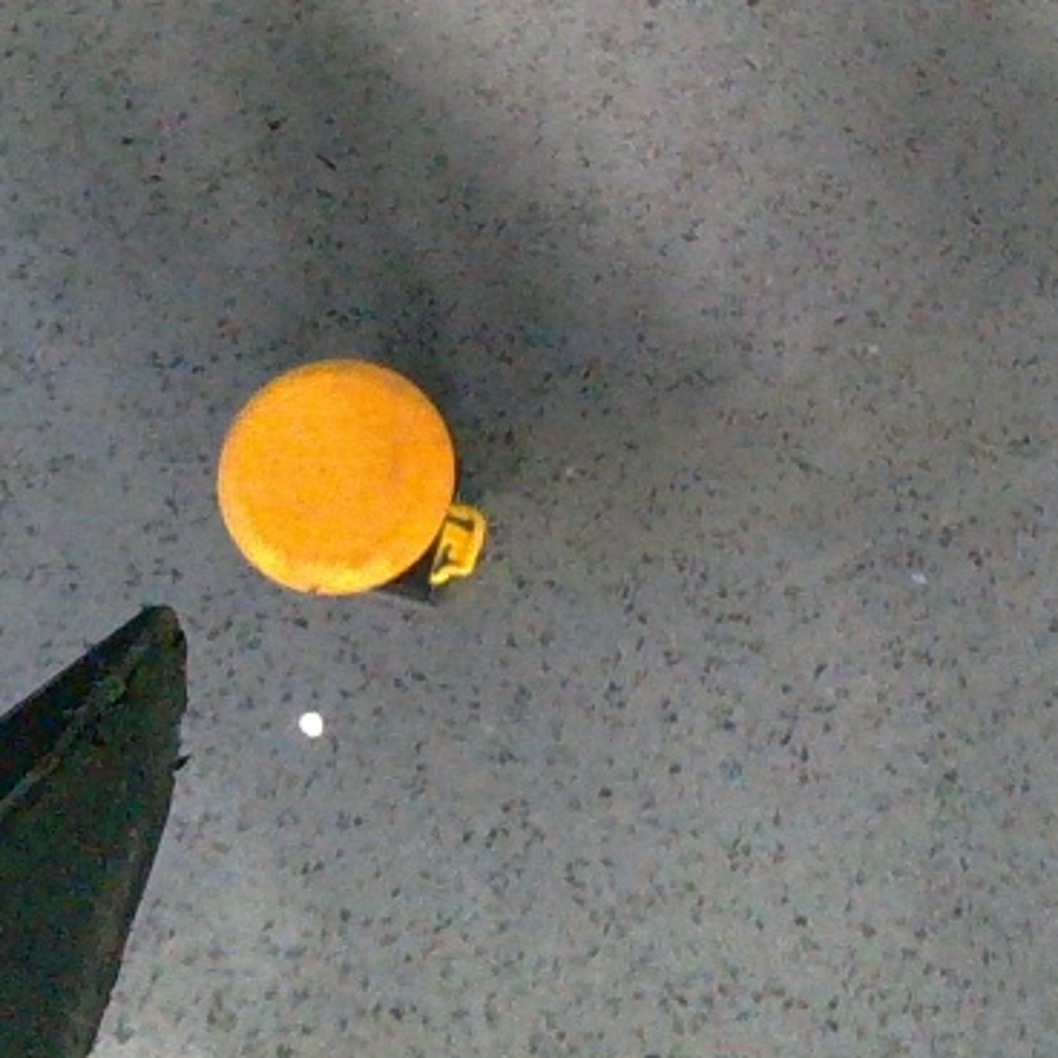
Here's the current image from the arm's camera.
Is the yellow button at (340, 464) more than 5cm in width?
no

